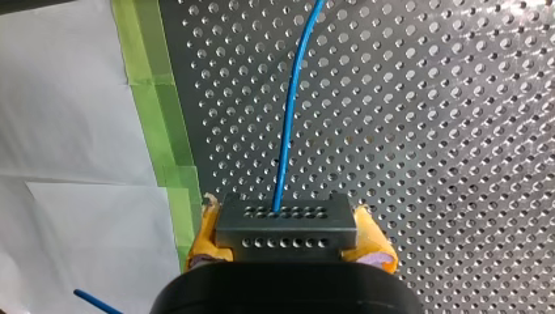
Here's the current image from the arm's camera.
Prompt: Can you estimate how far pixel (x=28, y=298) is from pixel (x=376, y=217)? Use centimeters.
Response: In the real scene, pixel (x=376, y=217) and pixel (x=28, y=298) are separated by 54.8 cm, point to point.

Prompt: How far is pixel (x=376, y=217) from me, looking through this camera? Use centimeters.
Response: From where the picture was taken, pixel (x=376, y=217) is about 43.3 cm away.

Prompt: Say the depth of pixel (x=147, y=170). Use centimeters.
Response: In camera coordinates, pixel (x=147, y=170) has a depth of 45.7 cm.

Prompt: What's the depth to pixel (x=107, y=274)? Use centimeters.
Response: The camera is separated from pixel (x=107, y=274) by 54.6 cm.

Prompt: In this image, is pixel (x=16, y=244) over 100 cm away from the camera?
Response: No.

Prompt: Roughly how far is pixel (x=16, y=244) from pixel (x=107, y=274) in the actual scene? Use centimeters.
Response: A string stretched from pixel (x=16, y=244) to pixel (x=107, y=274) would measure 14.3 cm.

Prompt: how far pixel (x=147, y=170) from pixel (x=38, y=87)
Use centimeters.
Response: The real-world distance between pixel (x=147, y=170) and pixel (x=38, y=87) is approximately 15.0 cm.

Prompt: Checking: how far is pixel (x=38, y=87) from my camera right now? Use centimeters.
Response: The distance between the lens and pixel (x=38, y=87) is 44.2 cm.

